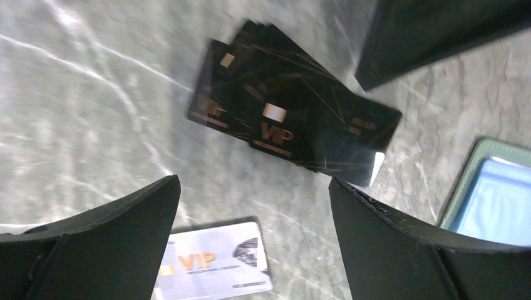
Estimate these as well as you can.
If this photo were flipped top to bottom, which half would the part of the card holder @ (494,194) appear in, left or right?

right

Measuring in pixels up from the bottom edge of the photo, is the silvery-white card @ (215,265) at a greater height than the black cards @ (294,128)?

no

